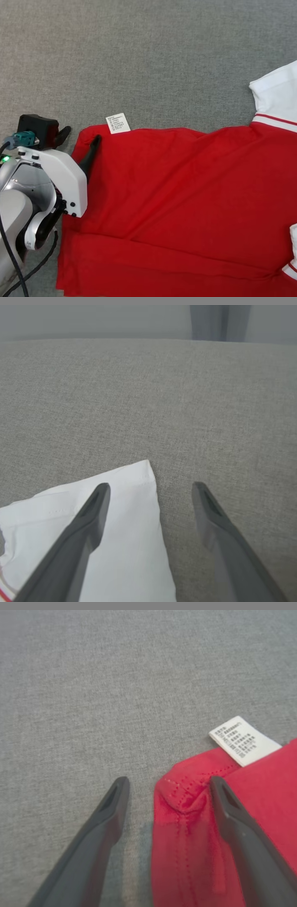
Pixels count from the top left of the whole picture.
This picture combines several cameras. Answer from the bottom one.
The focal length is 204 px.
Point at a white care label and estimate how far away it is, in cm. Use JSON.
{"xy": [245, 740], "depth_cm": 11.3}
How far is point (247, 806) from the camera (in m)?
0.10
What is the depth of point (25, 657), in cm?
14.4
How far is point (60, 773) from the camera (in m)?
0.11
